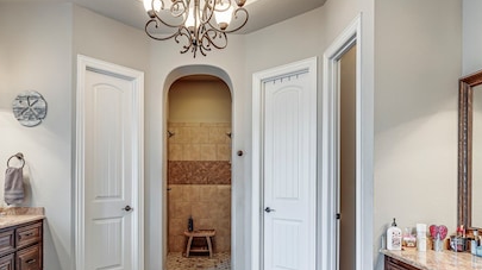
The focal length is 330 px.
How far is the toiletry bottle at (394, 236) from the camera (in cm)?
218.2
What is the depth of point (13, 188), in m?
3.129
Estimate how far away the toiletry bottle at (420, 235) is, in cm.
215.8
